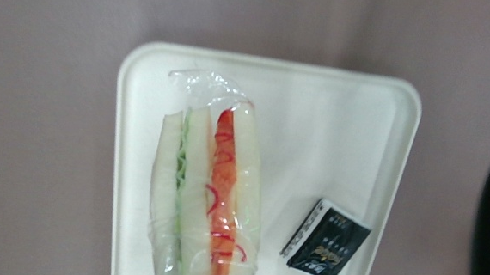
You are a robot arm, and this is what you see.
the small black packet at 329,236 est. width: 5.4 centimeters
